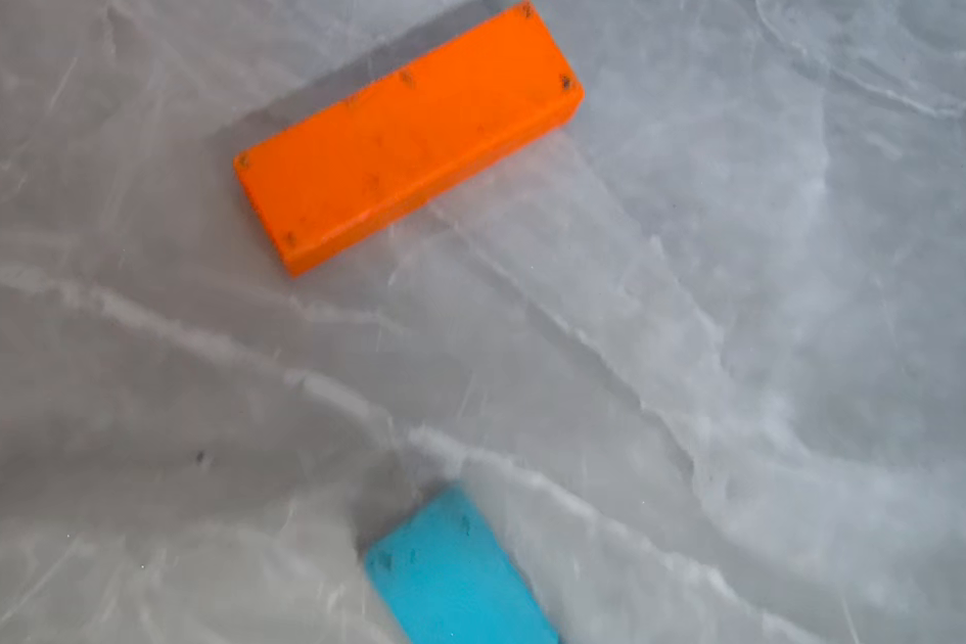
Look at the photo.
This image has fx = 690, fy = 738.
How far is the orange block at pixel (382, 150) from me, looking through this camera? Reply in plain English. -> Its depth is about 0.173m.
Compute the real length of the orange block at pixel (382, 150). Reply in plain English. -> I'd say 0.088m.
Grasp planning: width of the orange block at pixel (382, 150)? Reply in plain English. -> Around 0.031m, I'd say.
